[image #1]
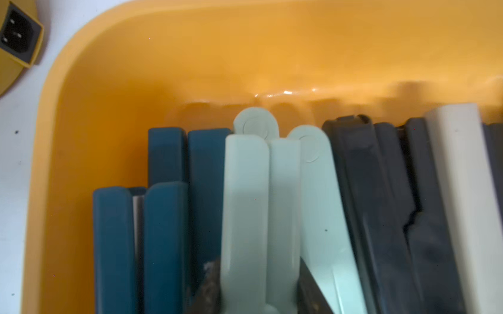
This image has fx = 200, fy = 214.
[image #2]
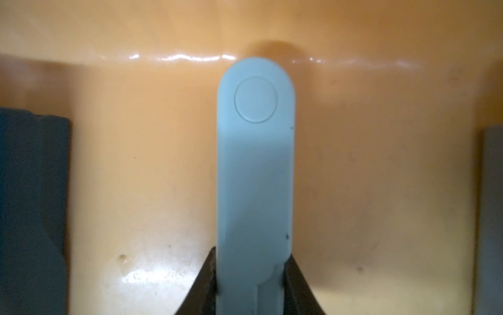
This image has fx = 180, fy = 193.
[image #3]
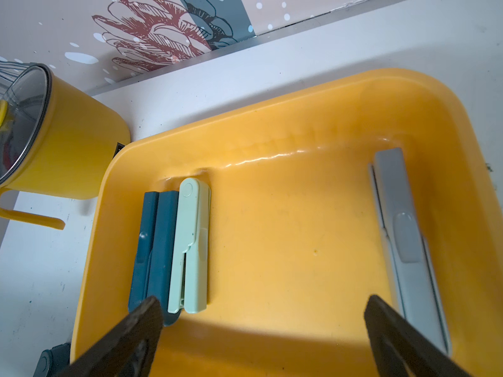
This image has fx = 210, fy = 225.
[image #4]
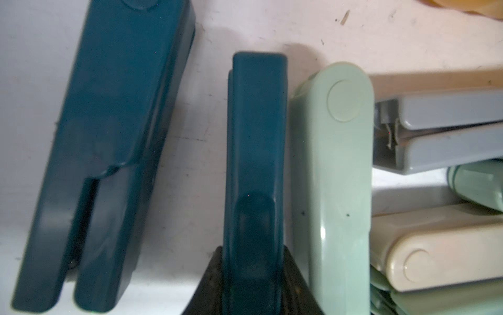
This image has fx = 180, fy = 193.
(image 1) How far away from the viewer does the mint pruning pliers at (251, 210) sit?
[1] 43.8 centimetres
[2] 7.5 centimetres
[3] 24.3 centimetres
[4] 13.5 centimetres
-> 2
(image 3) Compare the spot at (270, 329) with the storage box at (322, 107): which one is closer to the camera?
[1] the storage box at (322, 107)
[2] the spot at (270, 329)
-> 1
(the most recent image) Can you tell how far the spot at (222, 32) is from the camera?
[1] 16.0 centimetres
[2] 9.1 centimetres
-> 2
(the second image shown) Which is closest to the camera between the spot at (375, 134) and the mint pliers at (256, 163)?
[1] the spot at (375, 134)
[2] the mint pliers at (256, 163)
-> 2
